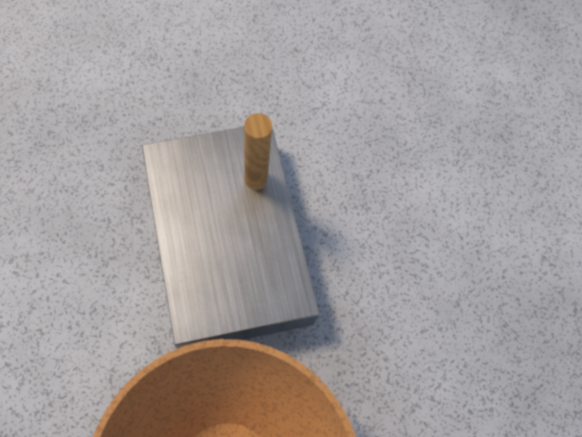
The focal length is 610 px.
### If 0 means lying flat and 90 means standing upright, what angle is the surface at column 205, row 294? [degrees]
0

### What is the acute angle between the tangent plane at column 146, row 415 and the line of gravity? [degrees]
30

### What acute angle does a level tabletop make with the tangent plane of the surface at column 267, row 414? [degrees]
54

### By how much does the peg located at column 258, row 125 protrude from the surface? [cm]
5.8

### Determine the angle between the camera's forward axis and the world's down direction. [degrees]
21

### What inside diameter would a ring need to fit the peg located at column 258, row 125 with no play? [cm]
1.3

